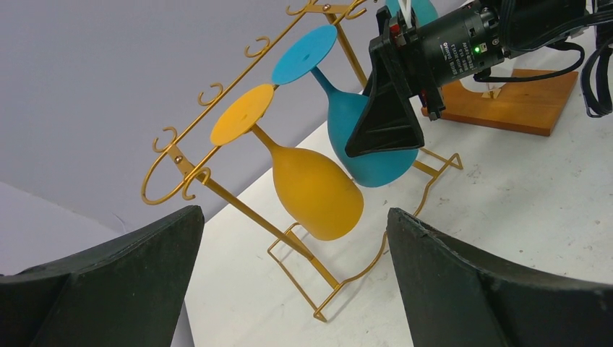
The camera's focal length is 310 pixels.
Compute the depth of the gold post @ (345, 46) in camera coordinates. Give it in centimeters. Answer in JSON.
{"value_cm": 38}
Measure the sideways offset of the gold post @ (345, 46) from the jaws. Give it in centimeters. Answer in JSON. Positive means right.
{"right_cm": 5}
